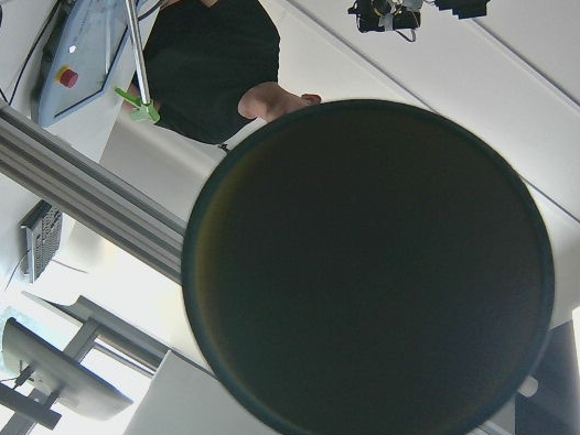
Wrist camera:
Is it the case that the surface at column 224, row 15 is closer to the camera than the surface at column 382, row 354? no
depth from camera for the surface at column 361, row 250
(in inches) 7.1
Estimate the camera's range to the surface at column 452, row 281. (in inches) 7.0
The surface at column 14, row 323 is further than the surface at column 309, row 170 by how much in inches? 35.3
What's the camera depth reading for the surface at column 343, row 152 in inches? 6.8
